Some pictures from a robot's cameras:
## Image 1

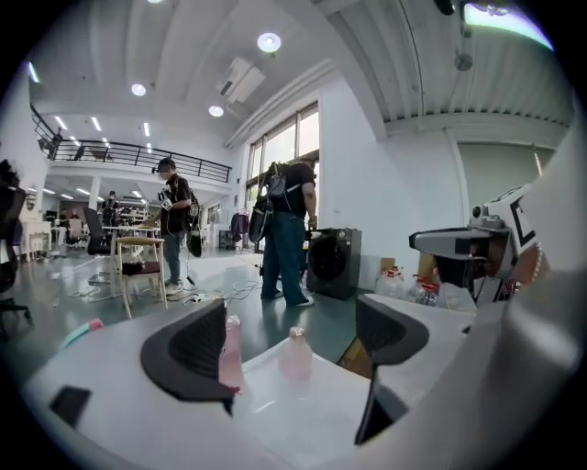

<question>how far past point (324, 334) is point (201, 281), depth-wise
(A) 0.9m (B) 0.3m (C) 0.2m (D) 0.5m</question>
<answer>(A) 0.9m</answer>
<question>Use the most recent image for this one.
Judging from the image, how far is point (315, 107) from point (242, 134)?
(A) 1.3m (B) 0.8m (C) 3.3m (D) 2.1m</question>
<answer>(C) 3.3m</answer>
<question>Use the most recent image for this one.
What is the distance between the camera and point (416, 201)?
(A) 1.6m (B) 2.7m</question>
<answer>(A) 1.6m</answer>
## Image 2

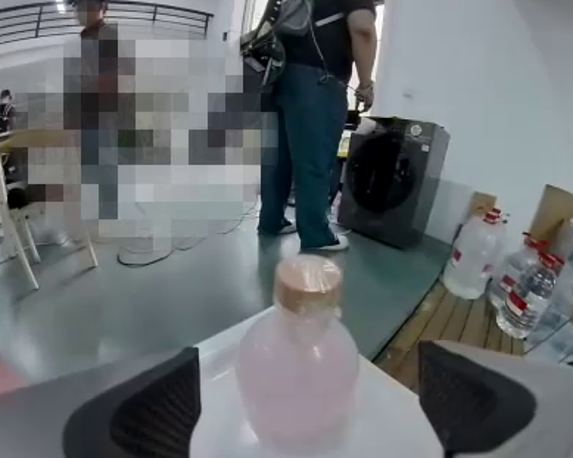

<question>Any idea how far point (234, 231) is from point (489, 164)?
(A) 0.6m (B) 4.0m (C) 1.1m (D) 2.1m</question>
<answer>(D) 2.1m</answer>
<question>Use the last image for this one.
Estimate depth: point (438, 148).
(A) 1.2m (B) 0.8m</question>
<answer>(A) 1.2m</answer>
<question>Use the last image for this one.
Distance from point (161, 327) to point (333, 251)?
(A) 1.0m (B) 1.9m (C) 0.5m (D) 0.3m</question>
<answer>(A) 1.0m</answer>
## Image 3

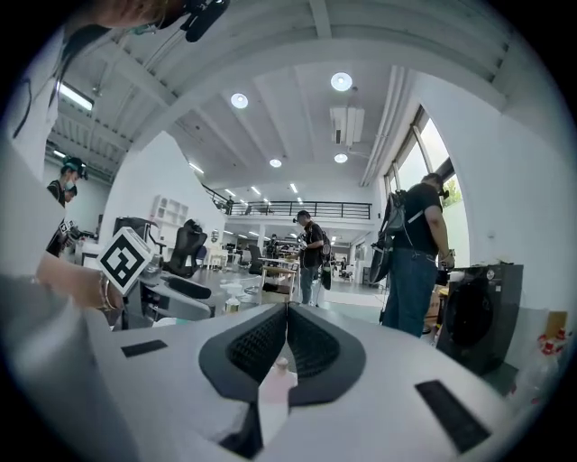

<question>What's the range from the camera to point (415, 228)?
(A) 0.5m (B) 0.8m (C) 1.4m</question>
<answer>(B) 0.8m</answer>
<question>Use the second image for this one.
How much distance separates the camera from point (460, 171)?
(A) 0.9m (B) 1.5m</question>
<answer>(B) 1.5m</answer>
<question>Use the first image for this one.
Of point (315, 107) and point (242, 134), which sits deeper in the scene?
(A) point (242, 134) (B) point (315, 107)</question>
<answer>(A) point (242, 134)</answer>
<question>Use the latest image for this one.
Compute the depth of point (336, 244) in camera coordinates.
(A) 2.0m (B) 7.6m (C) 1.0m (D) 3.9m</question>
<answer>(B) 7.6m</answer>
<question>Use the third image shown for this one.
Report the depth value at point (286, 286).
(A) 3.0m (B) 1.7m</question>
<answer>(B) 1.7m</answer>
